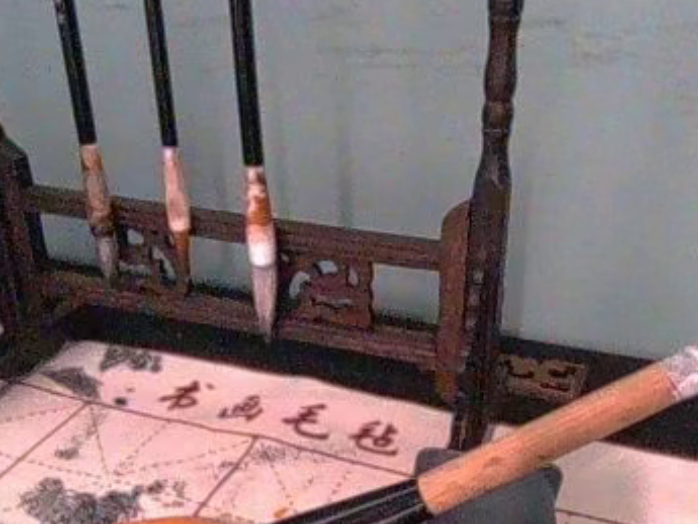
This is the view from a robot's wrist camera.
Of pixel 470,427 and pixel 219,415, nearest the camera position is pixel 470,427.
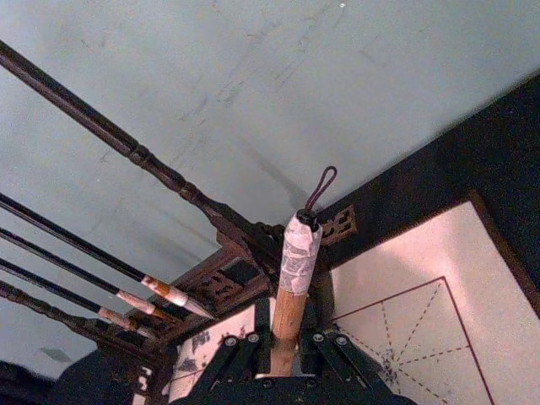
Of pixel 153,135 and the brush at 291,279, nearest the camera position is the brush at 291,279.
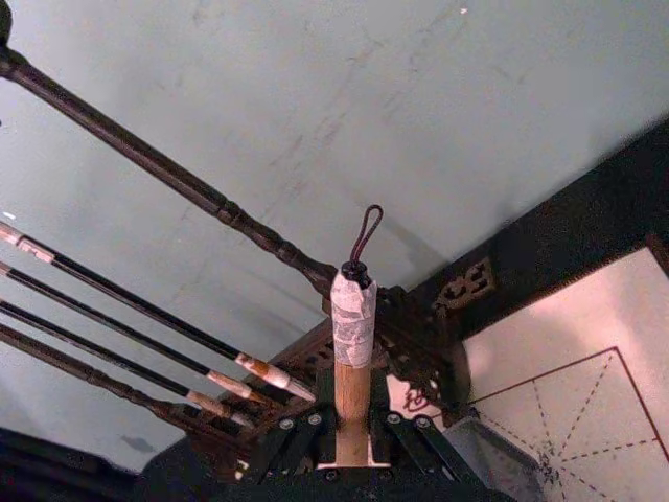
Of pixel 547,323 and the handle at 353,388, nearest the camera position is the handle at 353,388.
